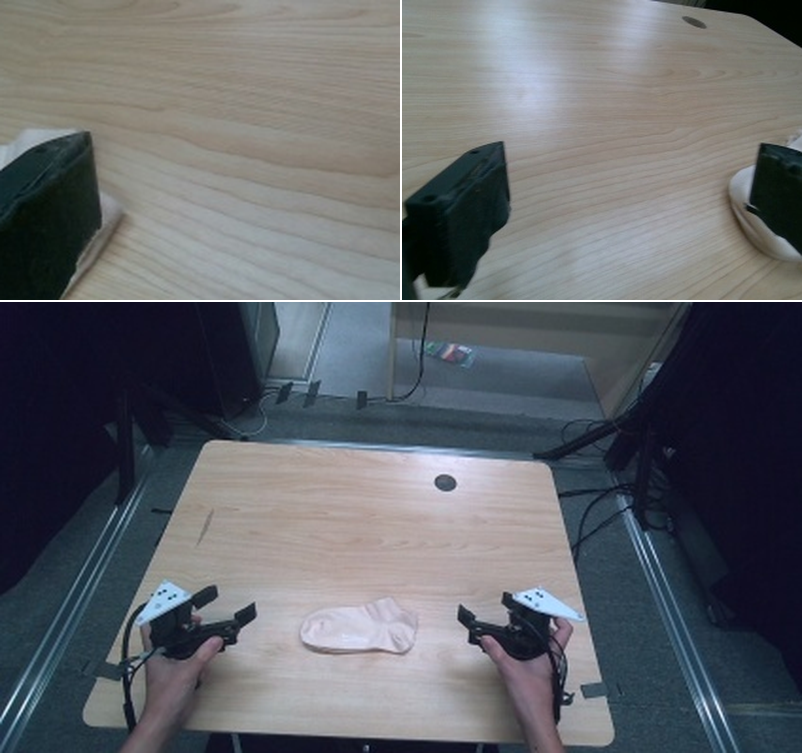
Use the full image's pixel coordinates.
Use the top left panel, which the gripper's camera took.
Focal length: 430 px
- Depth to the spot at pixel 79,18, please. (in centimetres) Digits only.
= 34.3
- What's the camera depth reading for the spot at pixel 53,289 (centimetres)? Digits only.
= 7.9
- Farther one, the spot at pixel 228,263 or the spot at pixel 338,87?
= spot at pixel 338,87
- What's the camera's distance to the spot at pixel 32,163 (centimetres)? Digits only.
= 8.2
